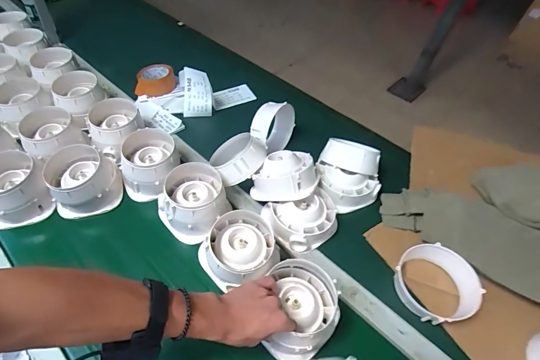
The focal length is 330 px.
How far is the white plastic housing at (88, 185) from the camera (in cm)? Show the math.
Opposite edges: (43, 179), (122, 179)
Physical size: about 17.0 cm
Apparent size = 122 - 43 = 79 px
Depth = focal length * physical size / apparent size = 330 * 17.0 / 79 = 71.0 cm
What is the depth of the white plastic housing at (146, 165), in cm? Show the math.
Opposite edges: (149, 127), (149, 201)
Physical size: about 17.1 cm
Apparent size = 201 - 127 = 74 px
Depth = focal length * physical size / apparent size = 330 * 17.1 / 74 = 76.3 cm
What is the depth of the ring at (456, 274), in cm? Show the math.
Opposite edges: (395, 290), (485, 290)
Physical size: about 16.1 cm
Apparent size = 485 - 395 = 90 px
Depth = focal length * physical size / apparent size = 330 * 16.1 / 90 = 59.0 cm
